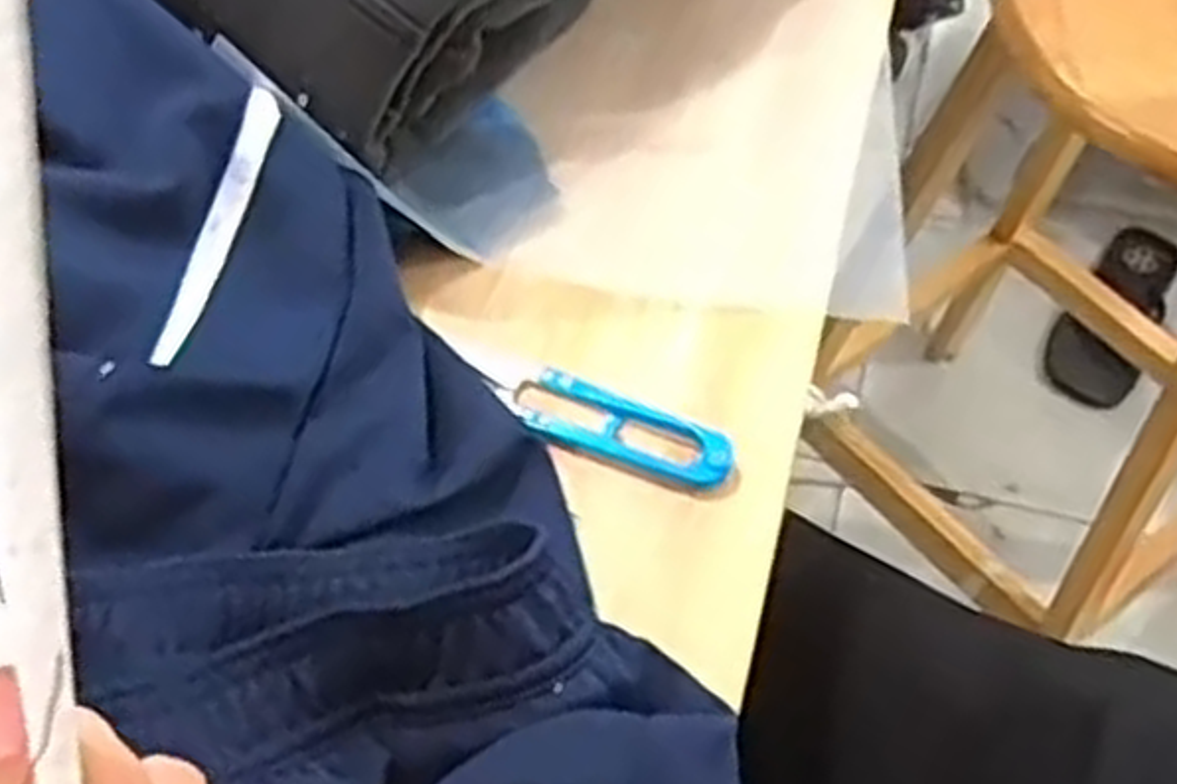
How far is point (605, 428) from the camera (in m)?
0.505
